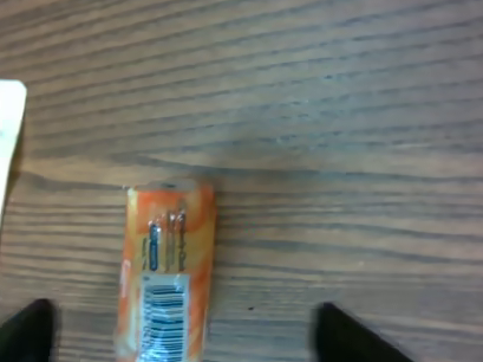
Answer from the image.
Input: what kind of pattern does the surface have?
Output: It has a brown wood grain with dark streaks running across it.
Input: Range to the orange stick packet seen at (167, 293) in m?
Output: Roughly 0.12 meters.
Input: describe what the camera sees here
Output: A narrow orange packet with a barcode lies on a brown wood-grain surface, with part of a white object at the left edge and blurry dark gripper tips at the bottom.
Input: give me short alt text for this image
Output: Orange barcoded packet on a wood-grain surface
